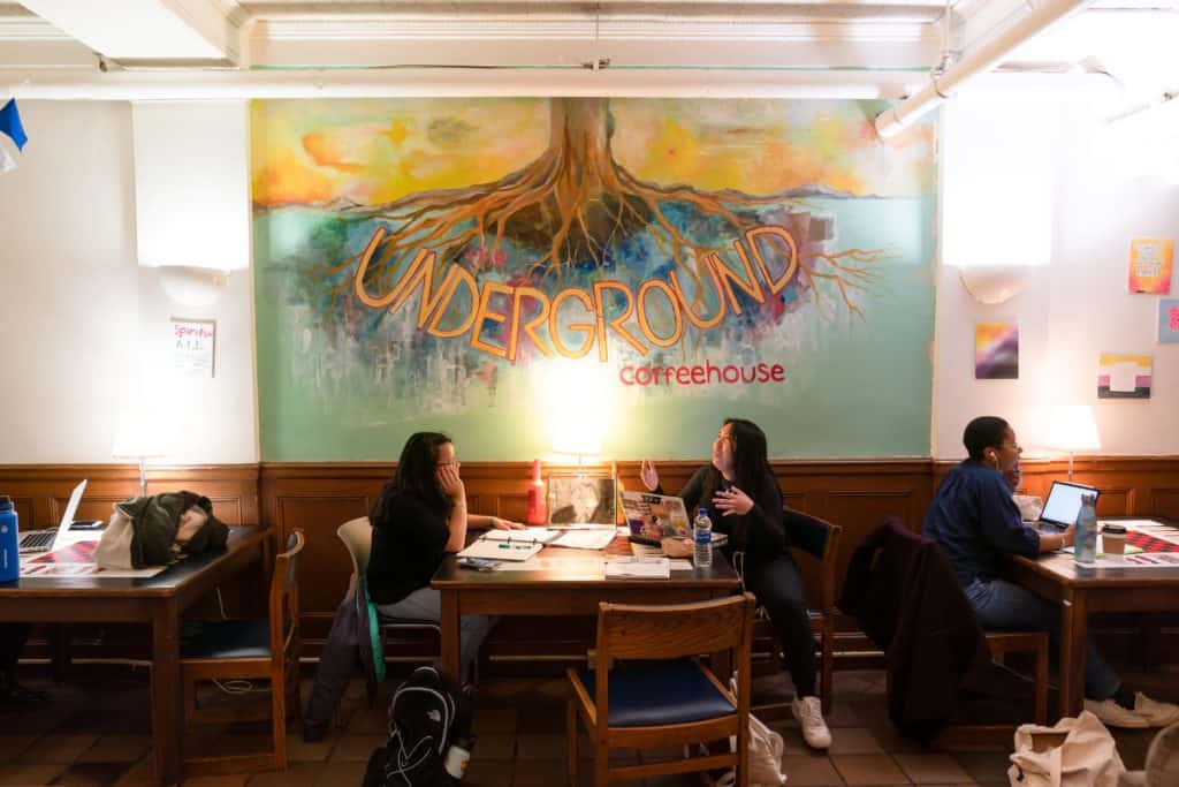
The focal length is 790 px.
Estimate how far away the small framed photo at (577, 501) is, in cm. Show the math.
Edges: (546, 497), (616, 497)
Actual span across the view ≈ 35.1 cm
Span in pixels = 616 − 546 = 70 px
Distance = focal length × actual span ÷ span in pixels = 790 × 35.1 ÷ 70 = 396.1 cm
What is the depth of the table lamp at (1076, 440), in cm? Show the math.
Edges: (1071, 405), (1071, 480)
Actual span across the view ≈ 36.9 cm
Span in pixels = 480 − 405 = 75 px
Distance = focal length × actual span ÷ span in pixels = 790 × 36.9 ÷ 75 = 388.7 cm
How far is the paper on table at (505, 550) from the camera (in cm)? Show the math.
Edges: (465, 548), (537, 553)
Actual span across the view ≈ 30.5 cm
Span in pixels = √((537 − 465)² + (553 − 548)²) = 72 px
Distance = focal length × actual span ÷ span in pixels = 790 × 30.5 ÷ 72 = 334.7 cm
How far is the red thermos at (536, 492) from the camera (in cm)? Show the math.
Edges: (538, 460), (535, 526)
Actual span across the view ≈ 32.4 cm
Span in pixels = √((538 − 535)² + (526 − 460)²) = 66 px
Distance = focal length × actual span ÷ span in pixels = 790 × 32.4 ÷ 66 = 387.8 cm
